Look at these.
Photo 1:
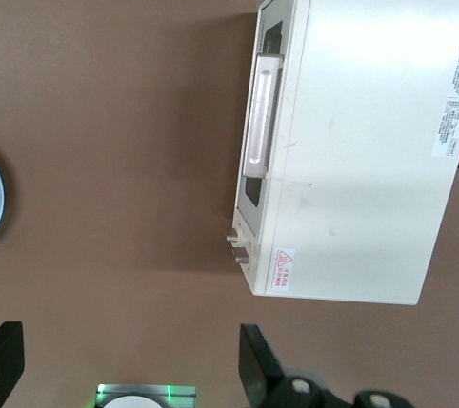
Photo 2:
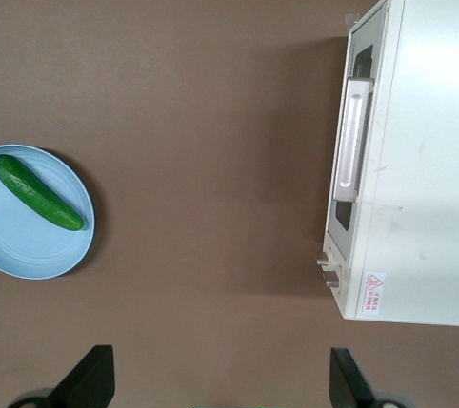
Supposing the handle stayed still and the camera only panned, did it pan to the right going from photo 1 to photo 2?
no
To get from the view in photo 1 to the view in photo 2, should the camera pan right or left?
left
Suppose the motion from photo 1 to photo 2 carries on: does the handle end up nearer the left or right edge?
right
